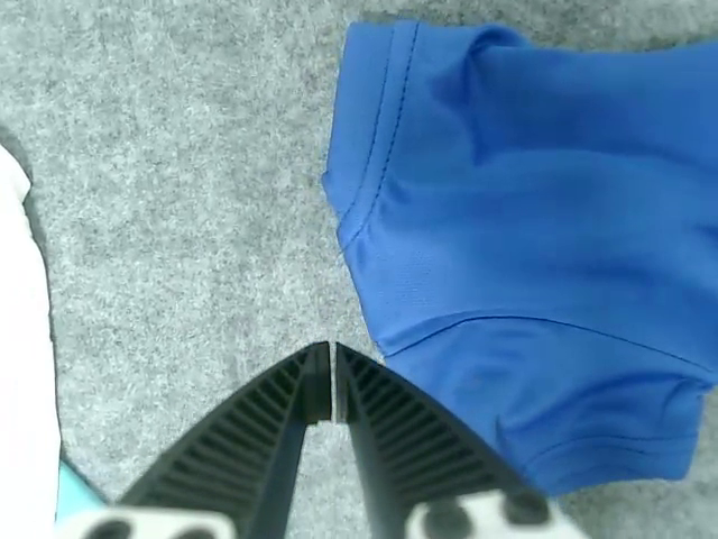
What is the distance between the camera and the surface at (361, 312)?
22.1 cm

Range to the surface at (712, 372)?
20.7 cm

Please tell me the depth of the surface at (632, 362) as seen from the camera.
21.0 cm

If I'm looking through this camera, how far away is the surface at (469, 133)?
18.9 cm

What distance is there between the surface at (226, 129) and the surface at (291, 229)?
4.7 cm

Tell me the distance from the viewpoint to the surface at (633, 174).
19.4 cm

